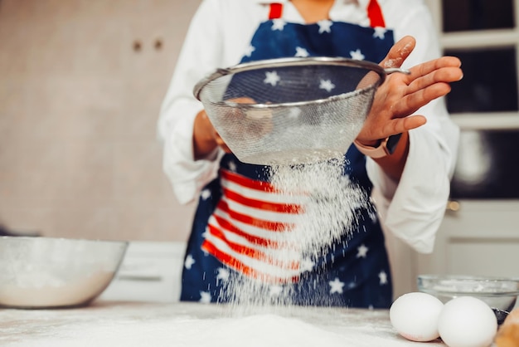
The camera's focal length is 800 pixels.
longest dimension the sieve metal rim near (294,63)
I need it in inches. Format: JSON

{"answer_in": 8.9}

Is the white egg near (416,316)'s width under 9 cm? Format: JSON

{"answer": true}

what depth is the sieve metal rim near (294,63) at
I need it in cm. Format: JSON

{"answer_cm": 86.5}

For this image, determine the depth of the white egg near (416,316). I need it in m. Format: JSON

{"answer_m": 0.835}

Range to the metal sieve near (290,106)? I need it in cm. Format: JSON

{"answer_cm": 89.3}

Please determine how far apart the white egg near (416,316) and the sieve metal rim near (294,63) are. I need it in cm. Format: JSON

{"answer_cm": 29.7}

